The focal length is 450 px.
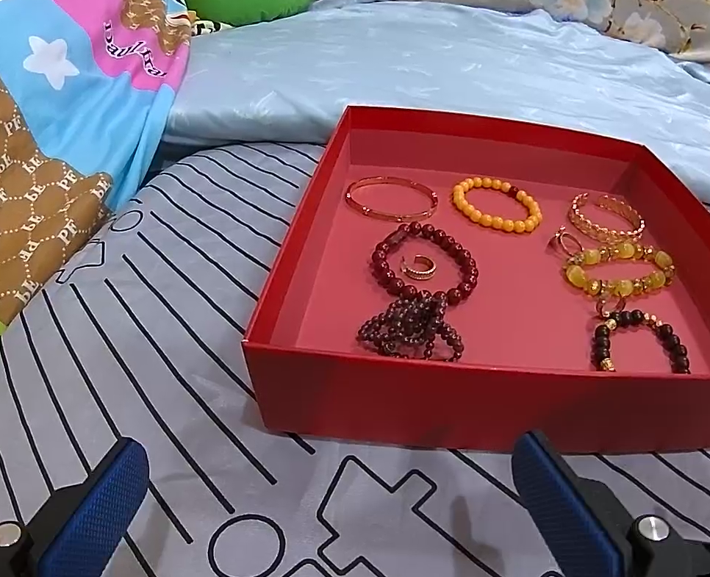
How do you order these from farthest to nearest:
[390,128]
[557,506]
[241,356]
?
[390,128] → [241,356] → [557,506]

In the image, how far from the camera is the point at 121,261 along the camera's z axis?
0.806 ft

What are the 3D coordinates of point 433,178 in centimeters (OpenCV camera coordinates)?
(5.8, -8.0, 32.2)

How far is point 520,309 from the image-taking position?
21.8cm

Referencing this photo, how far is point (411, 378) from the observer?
13.2cm

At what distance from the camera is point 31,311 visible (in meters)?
0.211

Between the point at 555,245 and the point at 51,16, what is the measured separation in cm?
48.1

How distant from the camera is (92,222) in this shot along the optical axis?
0.290 meters

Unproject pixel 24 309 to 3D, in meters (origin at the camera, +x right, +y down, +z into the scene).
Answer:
(-0.193, 0.011, 0.213)

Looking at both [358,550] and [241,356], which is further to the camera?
[241,356]

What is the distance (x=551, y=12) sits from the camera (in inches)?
34.25

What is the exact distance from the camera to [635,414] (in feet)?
0.436

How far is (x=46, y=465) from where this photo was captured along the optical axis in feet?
0.465

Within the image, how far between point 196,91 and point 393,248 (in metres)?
0.281

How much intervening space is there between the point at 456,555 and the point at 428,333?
87 millimetres

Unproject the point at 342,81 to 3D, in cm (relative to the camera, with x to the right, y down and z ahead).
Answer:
(-1.0, -19.7, 40.0)

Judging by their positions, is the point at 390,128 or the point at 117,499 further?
the point at 390,128

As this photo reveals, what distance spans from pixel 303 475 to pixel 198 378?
65 mm

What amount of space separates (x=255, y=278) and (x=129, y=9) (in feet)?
1.650

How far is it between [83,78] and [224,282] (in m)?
0.290

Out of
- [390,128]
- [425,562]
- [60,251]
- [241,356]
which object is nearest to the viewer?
[425,562]

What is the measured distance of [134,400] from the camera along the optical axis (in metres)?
0.171

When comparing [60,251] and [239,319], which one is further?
[60,251]
